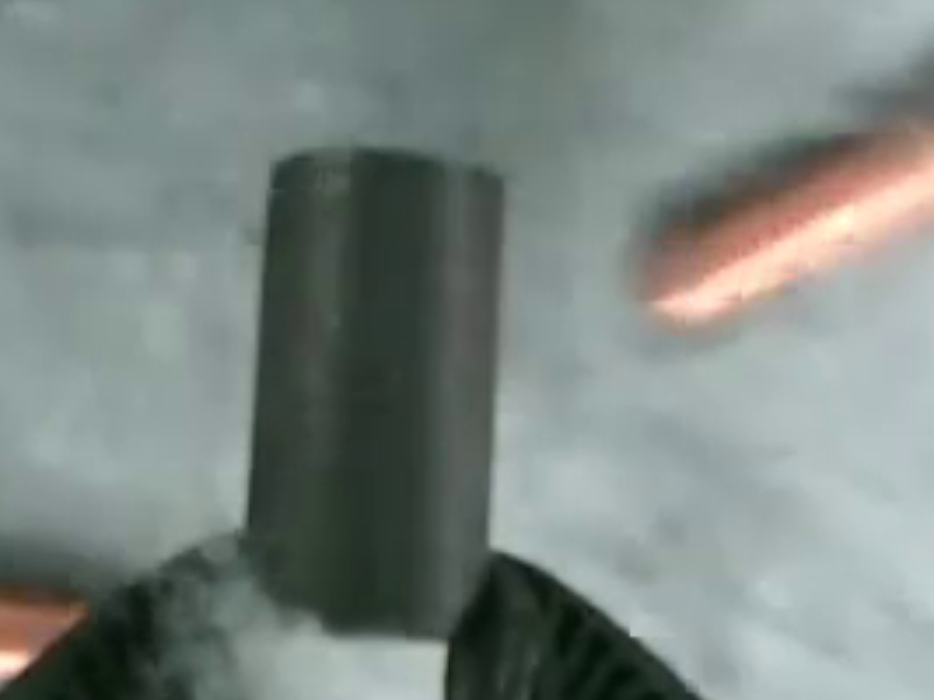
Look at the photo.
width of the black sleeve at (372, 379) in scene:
1.7 cm
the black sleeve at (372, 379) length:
3.4 cm
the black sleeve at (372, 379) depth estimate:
11.2 cm
